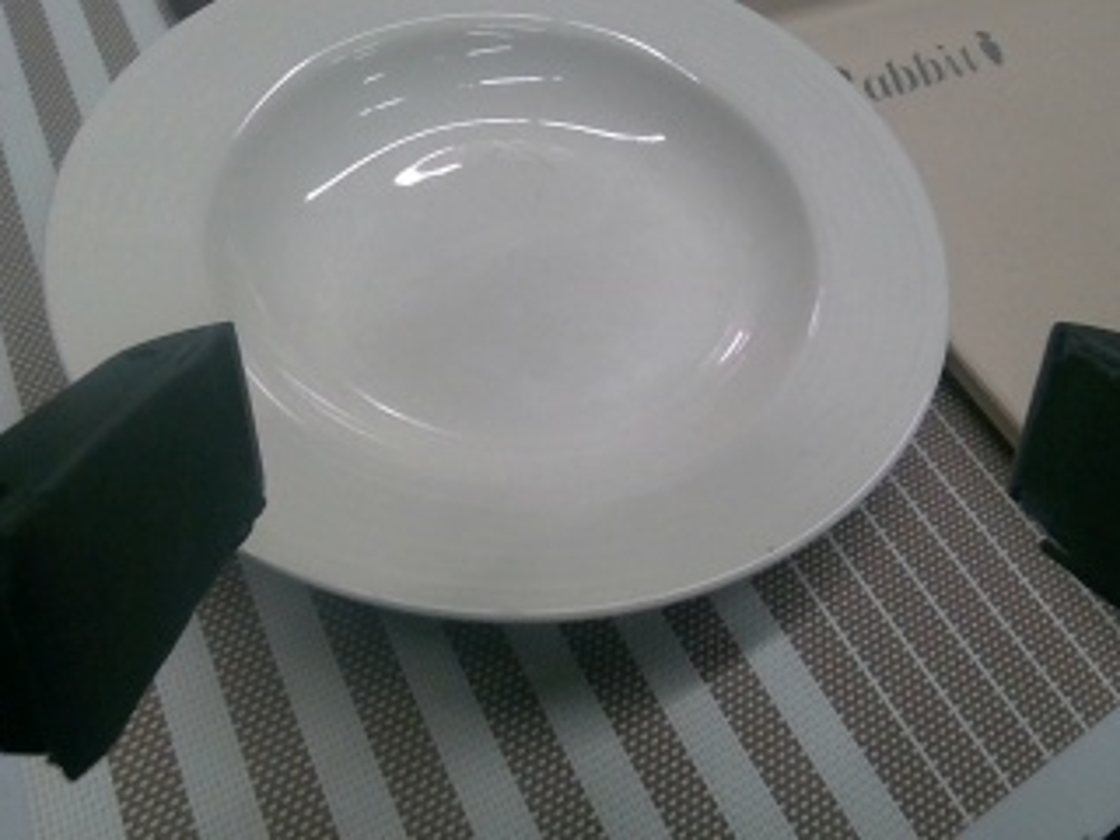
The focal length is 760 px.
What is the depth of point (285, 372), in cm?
18.0
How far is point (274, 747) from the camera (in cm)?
14.8
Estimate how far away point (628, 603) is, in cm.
13.7
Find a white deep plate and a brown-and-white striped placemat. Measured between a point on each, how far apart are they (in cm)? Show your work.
White deep plate: at (544, 218), depth ≈ 21.9 cm
Brown-and-white striped placemat: at (862, 698), depth ≈ 16.7 cm
Difference across the image ≈ 14.0 cm
Depth difference = 21.9 − 16.7 = 5.2 cm
Straight-line distance = √(difference across the image² + depth difference²) = √(14.0² + 5.2²) = 14.9 cm
